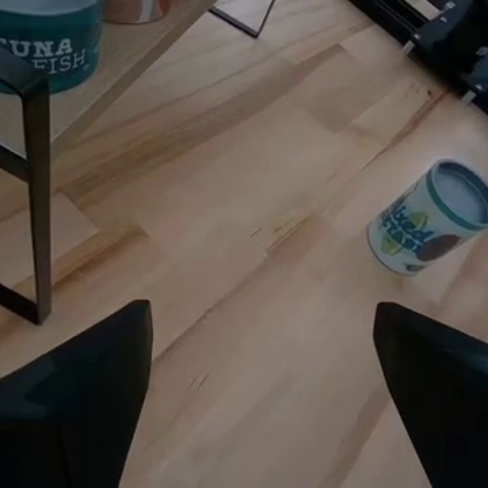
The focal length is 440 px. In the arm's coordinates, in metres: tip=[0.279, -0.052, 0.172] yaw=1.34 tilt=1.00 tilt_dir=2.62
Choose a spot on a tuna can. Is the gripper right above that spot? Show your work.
Tuna can: pixel (26, 42)
Spot straight below the gripper: (121, 447)
Error right in the picture ≈ -0.079 m
Error up in the picture ≈ 0.092 m
Picture right, in the arm's axes = (cos(yaw), sin(yaw)) = (cos(1.34), sin(1.34)) = (0.229, 0.973)
Picture up, in the arm's axes = (-sin(yaw), cos(yaw)) = (-0.973, 0.229)
Move = error right · picture right + error up · picture up = -0.079 · (0.229, 0.973) + 0.092 · (-0.973, 0.229) = (-0.108, -0.056) m
New position = tip + move = (0.279, -0.052) + (-0.108, -0.056) = (0.171, -0.108) m
Distance to move = √((-0.108)² + (-0.056)²) = 0.122 m
Lined up (within 0.02 m)? 0.122 ≥ 0.02, so no
